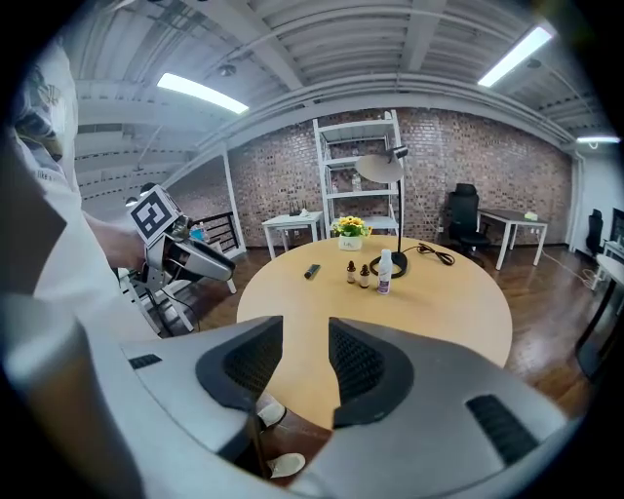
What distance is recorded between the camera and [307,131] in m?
2.167

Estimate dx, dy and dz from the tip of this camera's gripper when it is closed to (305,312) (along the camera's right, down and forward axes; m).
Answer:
(-0.002, 0.147, 0.295)

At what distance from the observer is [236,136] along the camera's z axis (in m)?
2.532

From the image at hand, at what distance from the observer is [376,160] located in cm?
43.3

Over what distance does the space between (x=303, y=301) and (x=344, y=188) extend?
2.214 meters

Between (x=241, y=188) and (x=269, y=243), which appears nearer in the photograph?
(x=269, y=243)

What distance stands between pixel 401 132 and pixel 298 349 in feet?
9.249

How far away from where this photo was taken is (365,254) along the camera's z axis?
0.701 meters

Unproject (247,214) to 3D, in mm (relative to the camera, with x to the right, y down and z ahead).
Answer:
(-1388, -642, 3140)

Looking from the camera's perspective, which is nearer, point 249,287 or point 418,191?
point 249,287

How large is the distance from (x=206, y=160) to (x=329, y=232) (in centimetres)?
355.2

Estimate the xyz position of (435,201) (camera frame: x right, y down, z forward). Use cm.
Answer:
(200.3, -66.8, 186.0)

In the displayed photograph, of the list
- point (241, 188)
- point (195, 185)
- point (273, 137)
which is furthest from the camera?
point (195, 185)

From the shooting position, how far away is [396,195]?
2.047 m

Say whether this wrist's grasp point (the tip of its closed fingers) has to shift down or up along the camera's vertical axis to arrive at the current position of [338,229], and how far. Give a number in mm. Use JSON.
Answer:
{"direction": "up", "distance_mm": 124}

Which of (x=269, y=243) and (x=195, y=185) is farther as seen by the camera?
(x=195, y=185)

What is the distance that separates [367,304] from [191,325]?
186.7cm

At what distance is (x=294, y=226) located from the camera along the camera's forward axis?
6.660 feet

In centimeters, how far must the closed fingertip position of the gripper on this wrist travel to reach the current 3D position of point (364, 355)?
5.5

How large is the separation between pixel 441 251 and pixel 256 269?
2.437m

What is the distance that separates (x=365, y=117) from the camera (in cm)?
181.1

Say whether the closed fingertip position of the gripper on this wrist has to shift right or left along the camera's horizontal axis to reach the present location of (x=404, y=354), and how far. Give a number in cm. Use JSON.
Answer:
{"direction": "right", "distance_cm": 5.1}

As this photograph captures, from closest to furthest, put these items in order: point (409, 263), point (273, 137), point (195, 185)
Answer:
point (409, 263)
point (273, 137)
point (195, 185)

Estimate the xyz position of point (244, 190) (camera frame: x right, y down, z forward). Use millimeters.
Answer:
(-1409, -1154, 2961)

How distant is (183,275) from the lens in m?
0.215

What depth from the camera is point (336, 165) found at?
6.140ft

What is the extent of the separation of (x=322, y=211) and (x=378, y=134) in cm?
151.7
